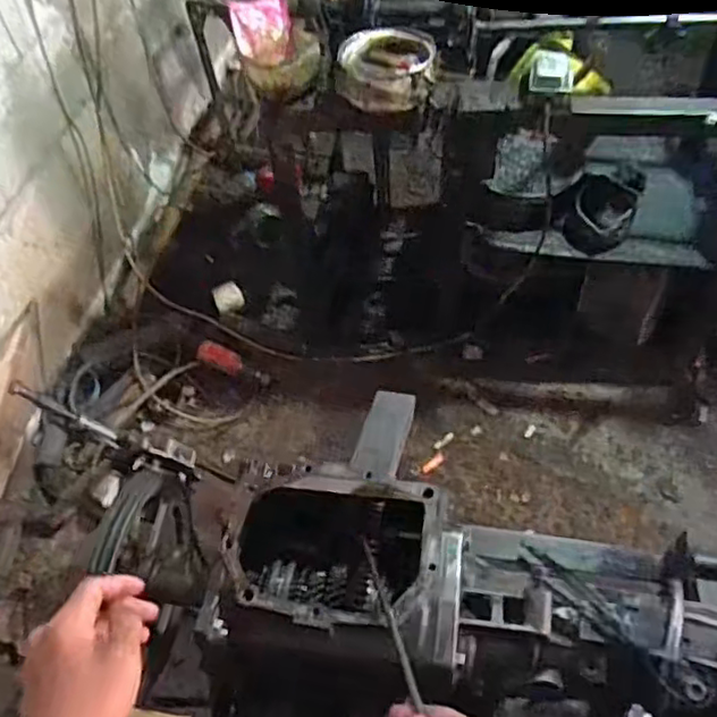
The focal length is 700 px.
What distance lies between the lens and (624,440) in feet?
5.370

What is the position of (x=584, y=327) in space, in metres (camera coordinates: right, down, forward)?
(0.557, -0.077, 1.715)

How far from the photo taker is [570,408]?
1706 mm

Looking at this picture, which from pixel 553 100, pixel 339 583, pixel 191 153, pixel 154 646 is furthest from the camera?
pixel 191 153

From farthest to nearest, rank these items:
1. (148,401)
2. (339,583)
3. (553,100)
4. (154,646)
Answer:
(148,401) > (553,100) > (154,646) > (339,583)

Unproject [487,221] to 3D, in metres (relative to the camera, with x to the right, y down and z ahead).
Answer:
(0.289, -0.307, 1.566)

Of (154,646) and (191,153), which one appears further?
(191,153)

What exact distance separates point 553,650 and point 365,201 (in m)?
1.445

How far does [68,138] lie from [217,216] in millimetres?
477

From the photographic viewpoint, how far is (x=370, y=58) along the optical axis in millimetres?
1333

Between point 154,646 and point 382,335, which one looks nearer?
point 154,646

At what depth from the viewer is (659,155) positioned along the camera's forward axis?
1735 millimetres

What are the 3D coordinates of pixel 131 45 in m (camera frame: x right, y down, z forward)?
(-0.614, -0.844, 1.881)

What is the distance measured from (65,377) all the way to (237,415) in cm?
45.1

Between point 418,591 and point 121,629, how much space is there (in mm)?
253

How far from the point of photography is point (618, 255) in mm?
1576

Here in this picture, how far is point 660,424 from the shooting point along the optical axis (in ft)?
5.488

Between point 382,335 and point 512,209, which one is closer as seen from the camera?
point 512,209

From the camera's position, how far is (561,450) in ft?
5.277

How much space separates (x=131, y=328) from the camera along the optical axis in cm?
183.1

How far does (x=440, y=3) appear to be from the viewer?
1.439 metres

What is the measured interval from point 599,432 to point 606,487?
0.169m

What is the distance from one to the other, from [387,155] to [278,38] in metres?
0.464
